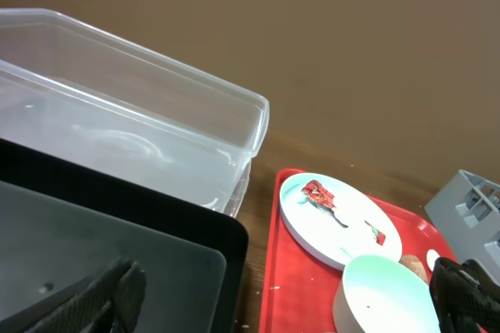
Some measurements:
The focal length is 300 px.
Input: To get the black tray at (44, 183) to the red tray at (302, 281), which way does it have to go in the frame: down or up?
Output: down
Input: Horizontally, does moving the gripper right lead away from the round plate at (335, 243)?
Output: no
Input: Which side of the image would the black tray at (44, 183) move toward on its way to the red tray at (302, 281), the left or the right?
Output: right
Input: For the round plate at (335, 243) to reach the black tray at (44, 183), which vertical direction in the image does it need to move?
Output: up
